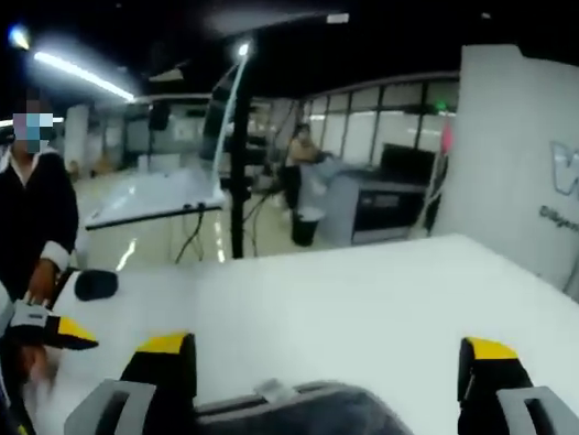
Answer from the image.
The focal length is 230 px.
the dark pole at x=239, y=167 observed depth = 539 mm.
the surface at x=334, y=134 camera range = 4991 mm.
lens-to-surface at x=341, y=409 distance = 164 mm.
distance camera to the surface at x=446, y=352 = 227 mm.
